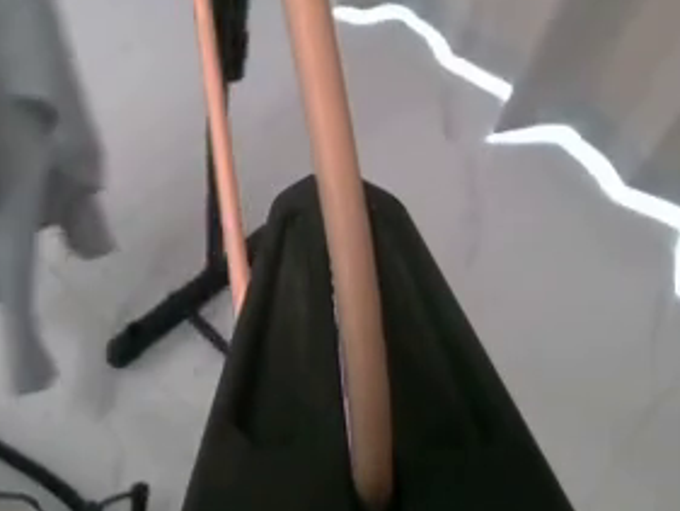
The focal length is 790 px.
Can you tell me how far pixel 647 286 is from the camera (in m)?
1.365

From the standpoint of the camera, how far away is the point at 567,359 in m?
1.279

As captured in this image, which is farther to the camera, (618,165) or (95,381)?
(618,165)

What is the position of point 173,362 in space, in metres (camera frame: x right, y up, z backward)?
(-0.256, -0.162, -1.179)

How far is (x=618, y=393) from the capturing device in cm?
126.1

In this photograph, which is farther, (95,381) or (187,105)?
(187,105)

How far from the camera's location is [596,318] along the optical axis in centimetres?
132.4

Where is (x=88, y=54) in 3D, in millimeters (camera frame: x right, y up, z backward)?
(-488, 389, -1459)

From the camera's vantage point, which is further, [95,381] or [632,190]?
[632,190]

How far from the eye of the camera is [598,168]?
57.75 inches

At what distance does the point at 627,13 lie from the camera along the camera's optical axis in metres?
1.270

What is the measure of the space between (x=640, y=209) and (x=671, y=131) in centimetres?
16.0

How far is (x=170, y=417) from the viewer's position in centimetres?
113.8

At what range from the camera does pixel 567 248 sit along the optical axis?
4.545 ft

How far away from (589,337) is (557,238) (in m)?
0.186

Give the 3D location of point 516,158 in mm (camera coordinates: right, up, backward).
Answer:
(321, 180, -1471)

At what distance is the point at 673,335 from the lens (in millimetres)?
1326

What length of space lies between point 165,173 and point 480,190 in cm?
56.0

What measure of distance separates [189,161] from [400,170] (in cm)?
37.8

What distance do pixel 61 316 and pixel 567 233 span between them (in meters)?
0.863

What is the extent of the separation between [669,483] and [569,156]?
596 mm
